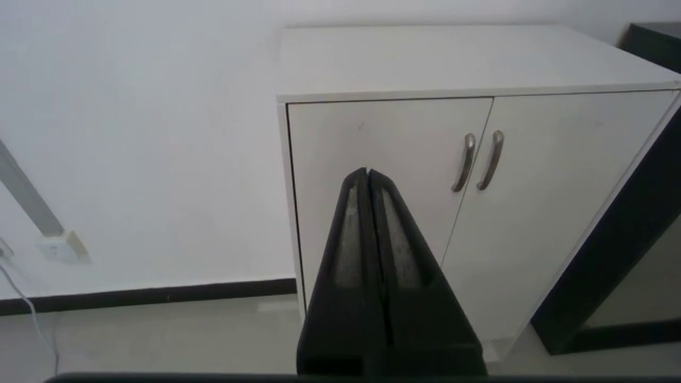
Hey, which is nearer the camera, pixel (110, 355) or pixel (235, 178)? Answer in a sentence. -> Between pixel (110, 355) and pixel (235, 178), the one more in the foreground is pixel (235, 178).
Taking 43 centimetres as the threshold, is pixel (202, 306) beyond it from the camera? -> Yep
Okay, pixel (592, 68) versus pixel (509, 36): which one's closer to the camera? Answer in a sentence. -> Of the two, pixel (592, 68) and pixel (509, 36), the one nearest the camera is pixel (592, 68).
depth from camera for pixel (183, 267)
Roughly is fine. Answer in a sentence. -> The depth of pixel (183, 267) is 90 centimetres.
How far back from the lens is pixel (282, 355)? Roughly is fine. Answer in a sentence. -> In this image, the depth of pixel (282, 355) is roughly 89 centimetres.
